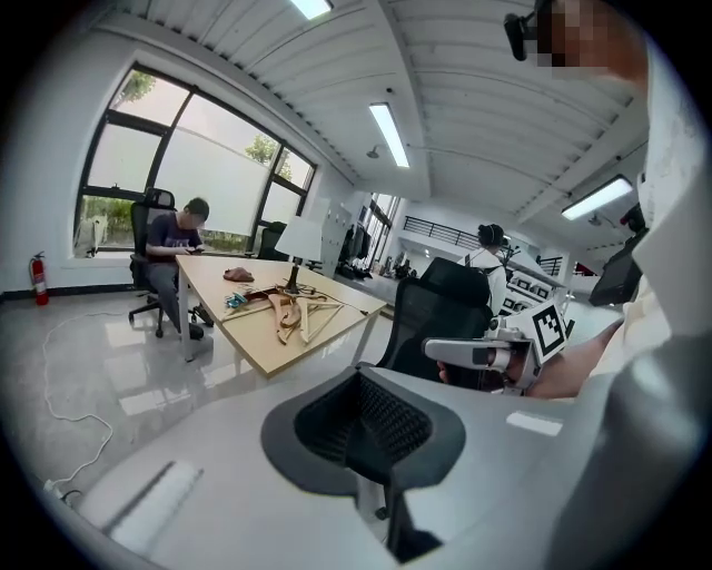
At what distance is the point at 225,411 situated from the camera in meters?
0.678

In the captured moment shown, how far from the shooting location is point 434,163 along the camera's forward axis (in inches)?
90.63

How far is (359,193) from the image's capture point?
439.1 cm

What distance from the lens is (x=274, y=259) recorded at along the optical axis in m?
2.346

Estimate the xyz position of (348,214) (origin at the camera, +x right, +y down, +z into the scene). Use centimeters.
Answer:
(-13.4, -154.1, 359.8)

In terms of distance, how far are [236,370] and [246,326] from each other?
938 mm

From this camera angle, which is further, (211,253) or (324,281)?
(211,253)

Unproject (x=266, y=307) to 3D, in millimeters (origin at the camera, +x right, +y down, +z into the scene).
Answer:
(-318, 90, 561)

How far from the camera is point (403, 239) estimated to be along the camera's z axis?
510.5cm

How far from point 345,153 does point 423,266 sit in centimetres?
380.1

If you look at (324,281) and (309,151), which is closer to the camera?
(324,281)

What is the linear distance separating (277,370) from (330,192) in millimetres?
3831

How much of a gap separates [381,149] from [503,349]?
336.8 cm

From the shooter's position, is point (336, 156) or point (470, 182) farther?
point (336, 156)

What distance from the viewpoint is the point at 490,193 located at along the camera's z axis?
93.08 inches

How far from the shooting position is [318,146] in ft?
8.282

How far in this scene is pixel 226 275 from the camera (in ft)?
2.225
